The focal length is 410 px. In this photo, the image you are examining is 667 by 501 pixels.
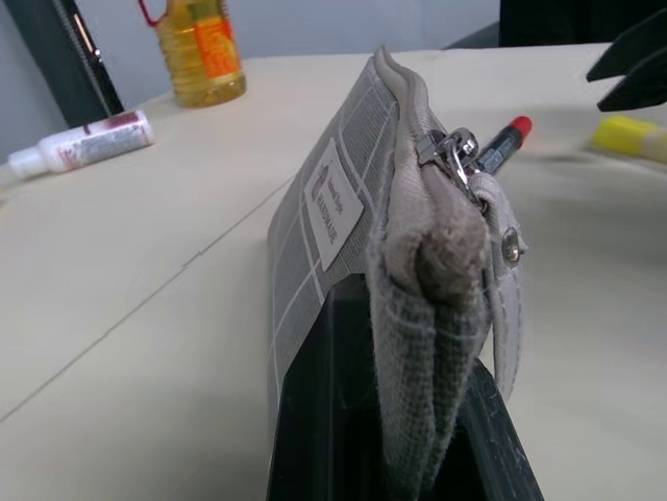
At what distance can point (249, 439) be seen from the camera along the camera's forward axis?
0.156 metres

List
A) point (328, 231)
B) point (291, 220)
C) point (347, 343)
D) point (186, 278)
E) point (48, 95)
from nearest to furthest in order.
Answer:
point (347, 343) < point (328, 231) < point (291, 220) < point (186, 278) < point (48, 95)

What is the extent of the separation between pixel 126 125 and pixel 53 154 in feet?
0.260

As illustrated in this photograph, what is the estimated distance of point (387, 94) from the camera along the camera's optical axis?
13.4 cm

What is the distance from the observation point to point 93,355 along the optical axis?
8.26 inches

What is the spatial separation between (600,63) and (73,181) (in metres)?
0.472

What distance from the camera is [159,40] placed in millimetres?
540

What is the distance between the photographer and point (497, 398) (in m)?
0.064

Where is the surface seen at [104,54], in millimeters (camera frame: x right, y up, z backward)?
(-462, 400, -827)

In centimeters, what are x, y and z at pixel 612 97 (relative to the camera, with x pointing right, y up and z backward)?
(16.1, 8.9, -23.3)

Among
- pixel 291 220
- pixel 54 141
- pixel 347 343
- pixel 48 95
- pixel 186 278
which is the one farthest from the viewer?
pixel 48 95

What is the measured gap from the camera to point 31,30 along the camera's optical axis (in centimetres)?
78.1

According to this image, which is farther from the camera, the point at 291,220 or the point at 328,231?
the point at 291,220

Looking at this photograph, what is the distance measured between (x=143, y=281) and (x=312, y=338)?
218 mm

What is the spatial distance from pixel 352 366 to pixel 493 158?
0.258 meters

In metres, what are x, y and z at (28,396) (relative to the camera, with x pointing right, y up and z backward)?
(-0.144, -0.069, -0.193)

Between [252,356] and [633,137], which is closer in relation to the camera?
[252,356]

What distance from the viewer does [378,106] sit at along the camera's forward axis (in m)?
0.136

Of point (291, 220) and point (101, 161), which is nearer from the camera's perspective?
point (291, 220)

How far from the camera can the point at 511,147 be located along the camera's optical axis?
0.299 meters

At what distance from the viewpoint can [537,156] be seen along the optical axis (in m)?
0.294

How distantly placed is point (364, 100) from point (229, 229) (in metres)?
0.169

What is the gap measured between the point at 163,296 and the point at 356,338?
203 millimetres
